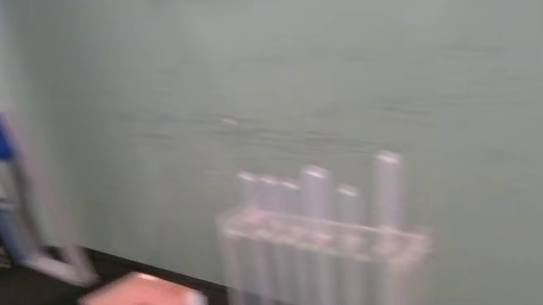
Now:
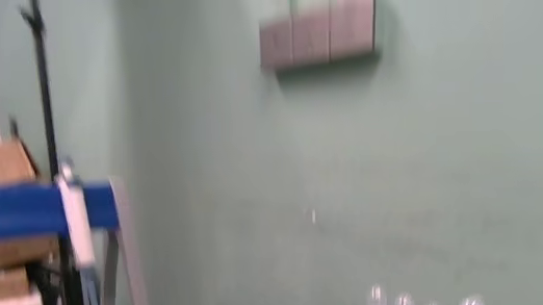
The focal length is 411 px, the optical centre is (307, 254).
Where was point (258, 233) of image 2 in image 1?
[179, 147]
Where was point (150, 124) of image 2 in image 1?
[40, 36]
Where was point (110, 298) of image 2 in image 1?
[33, 230]
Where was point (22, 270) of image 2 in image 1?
out of view
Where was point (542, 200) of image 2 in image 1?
[437, 79]
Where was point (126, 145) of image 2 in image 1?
[19, 64]
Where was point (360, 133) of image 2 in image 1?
[261, 26]
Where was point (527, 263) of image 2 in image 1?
[429, 144]
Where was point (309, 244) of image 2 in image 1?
[230, 151]
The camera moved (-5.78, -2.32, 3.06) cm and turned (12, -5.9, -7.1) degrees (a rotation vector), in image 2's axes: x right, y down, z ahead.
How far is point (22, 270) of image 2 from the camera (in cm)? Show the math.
Same point in image 1: out of view, so can't triangulate
Estimated depth ≈ 154.4 cm
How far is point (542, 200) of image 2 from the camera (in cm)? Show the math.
Same point in image 1: (437, 79)
Lens distortion: small
With the camera's turn undone = (437, 79) rotated by (-12, 5.9, 7.1) degrees = (491, 188)
Parallax in x = 491 - 542 = -51 px
Pixels from centre = 491 - 307 = 184 px
Depth = (focal length * move right - pixels from centre * move ahead) / parallax = (411 * (-5.78) - 184 * 3.06) / (-51) = (-2375.58 - 563.04) / (-51) = -2938.62 / (-51) = 57.6 cm
